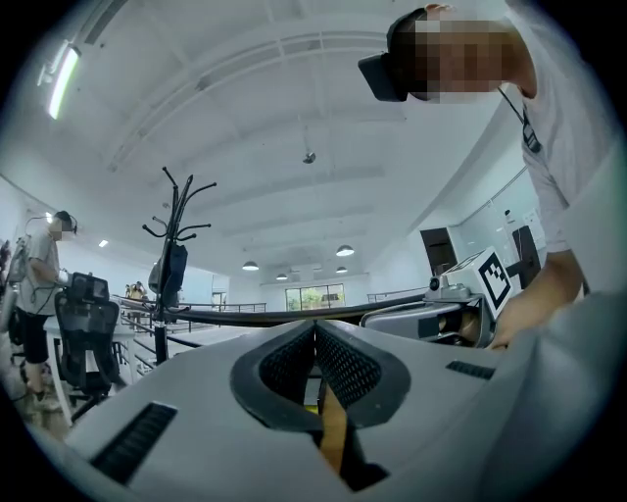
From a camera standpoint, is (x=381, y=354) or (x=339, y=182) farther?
(x=339, y=182)

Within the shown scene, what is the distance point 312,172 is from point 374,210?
9.242ft

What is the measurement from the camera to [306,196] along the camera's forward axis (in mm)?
4134

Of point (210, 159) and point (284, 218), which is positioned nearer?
point (210, 159)

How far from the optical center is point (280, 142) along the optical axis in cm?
248.8

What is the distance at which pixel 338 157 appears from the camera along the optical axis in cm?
296.1

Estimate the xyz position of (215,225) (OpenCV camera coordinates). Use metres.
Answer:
(-3.598, -0.920, 4.817)

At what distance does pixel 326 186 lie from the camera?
383.6cm

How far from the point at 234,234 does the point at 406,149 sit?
6094mm

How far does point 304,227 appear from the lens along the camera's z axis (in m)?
5.577

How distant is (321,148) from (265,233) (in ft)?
12.739

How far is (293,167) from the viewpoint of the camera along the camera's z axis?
3112 millimetres

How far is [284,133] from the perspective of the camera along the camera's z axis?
7.596ft

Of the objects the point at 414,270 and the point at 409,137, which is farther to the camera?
the point at 414,270

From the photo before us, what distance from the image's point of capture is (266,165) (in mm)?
2962

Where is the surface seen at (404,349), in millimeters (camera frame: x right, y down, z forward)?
(47, 51, 61)

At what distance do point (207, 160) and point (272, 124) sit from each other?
163.8 cm
